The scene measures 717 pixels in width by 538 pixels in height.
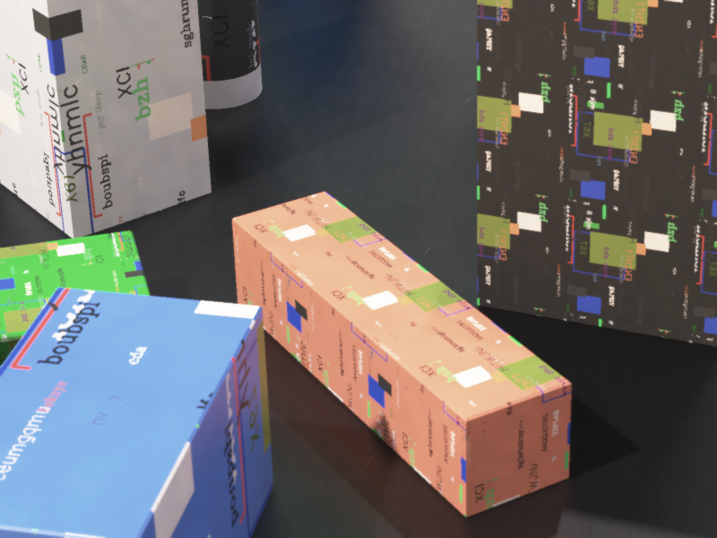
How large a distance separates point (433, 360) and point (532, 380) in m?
0.036

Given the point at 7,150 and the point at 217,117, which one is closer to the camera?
the point at 7,150

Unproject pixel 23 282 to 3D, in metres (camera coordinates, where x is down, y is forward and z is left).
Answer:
(0.005, 0.758, 0.129)

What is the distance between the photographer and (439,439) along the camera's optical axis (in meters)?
0.672

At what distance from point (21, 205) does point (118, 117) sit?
74 mm

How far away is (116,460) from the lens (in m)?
0.577

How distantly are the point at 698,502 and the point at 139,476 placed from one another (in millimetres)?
210

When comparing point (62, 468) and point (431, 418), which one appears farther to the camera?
point (431, 418)

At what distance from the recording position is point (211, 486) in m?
0.611

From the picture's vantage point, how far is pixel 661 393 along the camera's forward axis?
735mm

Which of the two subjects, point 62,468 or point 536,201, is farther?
point 536,201

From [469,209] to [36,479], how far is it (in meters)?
0.341

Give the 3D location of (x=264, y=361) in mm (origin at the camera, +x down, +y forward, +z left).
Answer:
(31, 662, 32)

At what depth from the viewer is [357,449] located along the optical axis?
70.9cm

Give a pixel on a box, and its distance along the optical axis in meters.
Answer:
(405,352), 0.688 meters

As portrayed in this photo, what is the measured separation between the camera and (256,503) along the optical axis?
2.192 ft

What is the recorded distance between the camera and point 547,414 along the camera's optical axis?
670 mm

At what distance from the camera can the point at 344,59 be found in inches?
39.94
